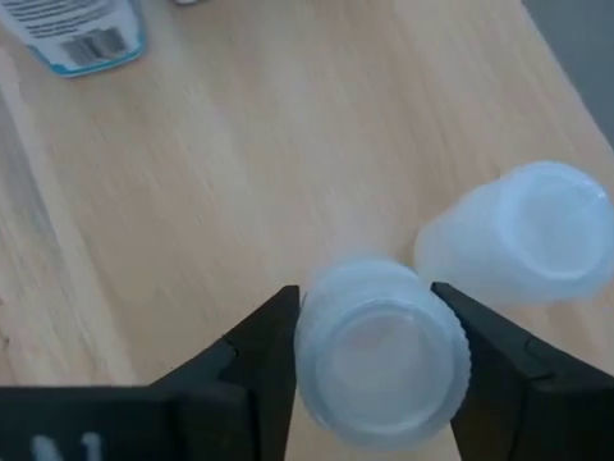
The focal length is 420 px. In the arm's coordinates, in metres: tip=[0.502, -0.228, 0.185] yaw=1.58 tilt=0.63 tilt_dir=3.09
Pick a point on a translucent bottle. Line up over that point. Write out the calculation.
Translucent bottle: at (383, 350)
Spot straight below the gripper: (360, 303)
Offset right in the image ≈ 0.000 m
Offset up in the image ≈ -0.011 m
Image right, in the arm's axes = (cos(yaw), sin(yaw)) = (cos(1.58), sin(1.58)) = (-0.009, 1.000)
Image up, in the arm's axes = (-sin(yaw), cos(yaw)) = (-1.000, -0.009)
Move = offset right · image right + offset up · image up = 0.000 · (-0.009, 1.000) + (-0.011) · (-1.000, -0.009) = (0.011, 0.000) m
New position = tip + move = (0.502, -0.228) + (0.011, 0.000) = (0.513, -0.228) m
Length of the move = √(0.011² + 0.000²) = 0.011 m
Lined up before the move (within 0.02 m)? 0.011 < 0.02, so yes
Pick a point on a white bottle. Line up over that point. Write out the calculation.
White bottle: at (83, 33)
Spot straight below the gripper: (360, 303)
Offset right in the image ≈ -0.090 m
Offset up in the image ≈ 0.090 m
Image right, in the arm's axes = (cos(yaw), sin(yaw)) = (cos(1.58), sin(1.58)) = (-0.009, 1.000)
Image up, in the arm's axes = (-sin(yaw), cos(yaw)) = (-1.000, -0.009)
Move = offset right · image right + offset up · image up = -0.090 · (-0.009, 1.000) + 0.090 · (-1.000, -0.009) = (-0.089, -0.091) m
New position = tip + move = (0.502, -0.228) + (-0.089, -0.091) = (0.413, -0.319) m
Length of the move = √((-0.089)² + (-0.091)²) = 0.127 m
Lined up before the move (within 0.02 m)? 0.127 ≥ 0.02, so no
